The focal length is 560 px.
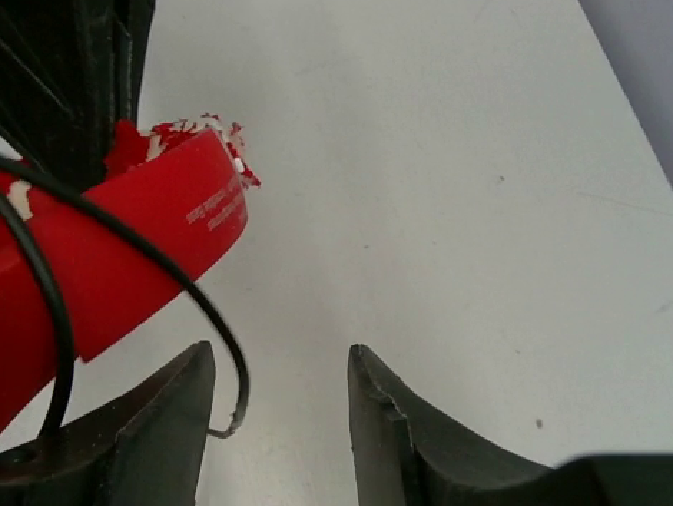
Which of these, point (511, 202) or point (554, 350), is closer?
point (554, 350)

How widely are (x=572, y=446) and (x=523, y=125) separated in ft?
0.923

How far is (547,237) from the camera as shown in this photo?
484 mm

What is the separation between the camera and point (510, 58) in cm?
55.6

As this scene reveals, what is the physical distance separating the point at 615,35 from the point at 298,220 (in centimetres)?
37.9

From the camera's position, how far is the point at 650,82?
54.9 cm

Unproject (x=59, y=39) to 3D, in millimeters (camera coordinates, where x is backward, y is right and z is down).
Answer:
(-178, -88, -68)

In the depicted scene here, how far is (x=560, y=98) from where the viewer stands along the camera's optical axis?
54.8 centimetres

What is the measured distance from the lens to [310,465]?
371 millimetres

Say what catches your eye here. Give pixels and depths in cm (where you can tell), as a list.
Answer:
- red headband (119, 253): 8.8 cm
- cord (53, 301)

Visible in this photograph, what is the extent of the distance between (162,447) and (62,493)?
0.043 m

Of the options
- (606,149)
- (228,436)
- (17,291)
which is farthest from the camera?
(606,149)

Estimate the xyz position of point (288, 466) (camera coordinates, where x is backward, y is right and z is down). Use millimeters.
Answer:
(-367, -32, 144)

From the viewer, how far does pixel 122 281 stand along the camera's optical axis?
87 millimetres

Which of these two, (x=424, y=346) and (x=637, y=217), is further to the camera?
(x=637, y=217)

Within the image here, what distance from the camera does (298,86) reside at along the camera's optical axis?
1.623 feet

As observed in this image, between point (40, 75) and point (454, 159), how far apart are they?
0.372 m

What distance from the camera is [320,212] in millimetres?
449
